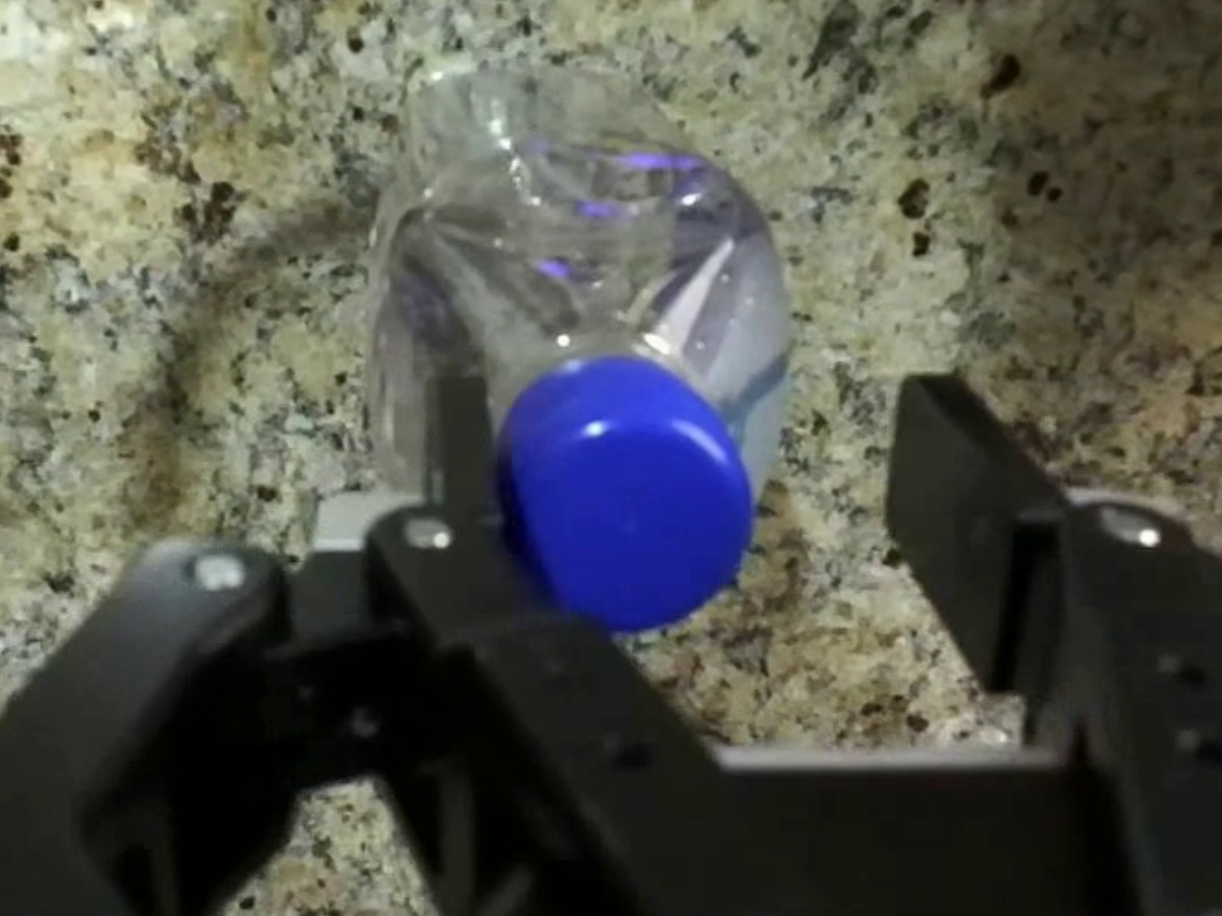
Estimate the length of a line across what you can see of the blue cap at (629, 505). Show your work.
True size: about 3.1 cm
Opposite edges: (586, 360), (665, 623)
Size in the image = sqrt((665 - 586)^2 + (623 - 360)^2) = 275 px
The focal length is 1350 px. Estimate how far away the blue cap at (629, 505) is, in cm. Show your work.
Distance = focal length * true size / size in the image = 1350 * 3.1 / 275 = 15.2 cm
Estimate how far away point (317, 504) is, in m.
0.341
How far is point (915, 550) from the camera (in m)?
0.162
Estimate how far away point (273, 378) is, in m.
0.330
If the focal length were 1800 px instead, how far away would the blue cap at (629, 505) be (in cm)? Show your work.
Distance = focal length * true size / size in the image = 1800 * 3.1 / 275 = 20.3 cm
